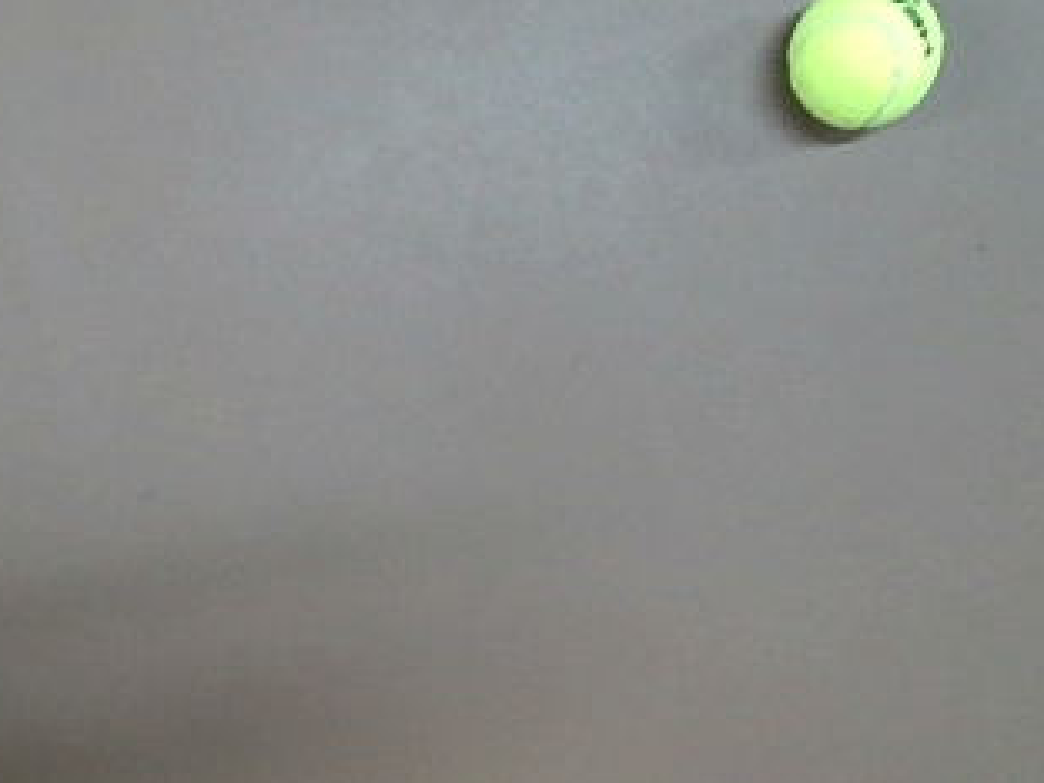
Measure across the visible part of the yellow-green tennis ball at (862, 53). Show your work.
Real size ~ 6.6 cm
Opposite edges: (788, 53), (941, 53)
Apparent size = 941 - 788 = 153 px
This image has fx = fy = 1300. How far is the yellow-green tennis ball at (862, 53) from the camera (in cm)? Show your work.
Depth = focal length * real size / apparent size = 1300 * 6.6 / 153 = 56.1 cm
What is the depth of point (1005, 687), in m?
0.674
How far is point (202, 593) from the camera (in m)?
0.675
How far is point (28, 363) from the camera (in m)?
0.656
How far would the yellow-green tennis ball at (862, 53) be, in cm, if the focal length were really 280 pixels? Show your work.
Depth = focal length * real size / apparent size = 280 * 6.6 / 153 = 12.1 cm
